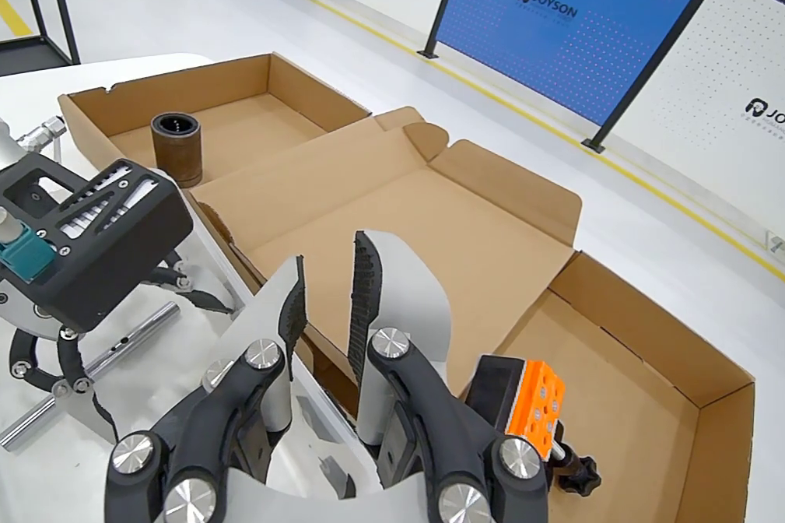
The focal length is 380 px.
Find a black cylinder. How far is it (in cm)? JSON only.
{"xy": [178, 148], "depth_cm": 41.1}
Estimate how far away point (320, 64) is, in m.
2.293
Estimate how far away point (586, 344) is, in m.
0.408
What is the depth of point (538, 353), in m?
0.387
